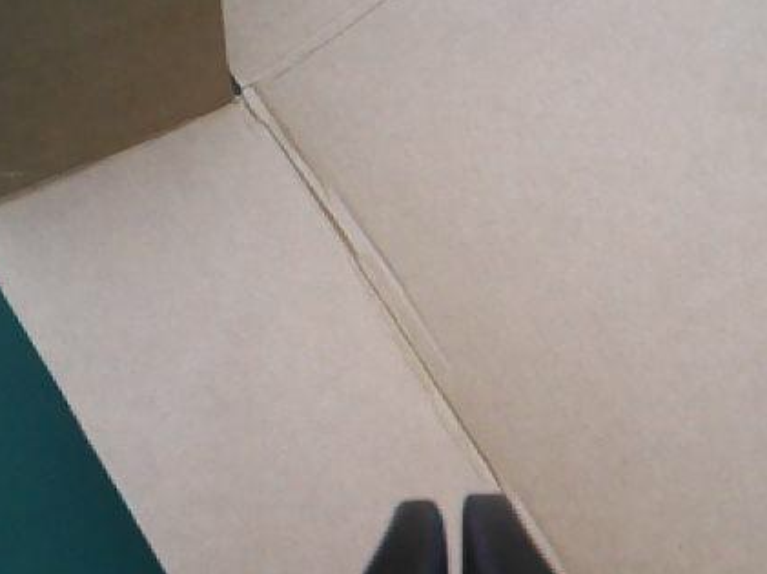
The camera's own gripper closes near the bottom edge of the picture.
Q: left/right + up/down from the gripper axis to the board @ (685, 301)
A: Right 3.1 inches and down 0.9 inches
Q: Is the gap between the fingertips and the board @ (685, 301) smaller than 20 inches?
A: Yes
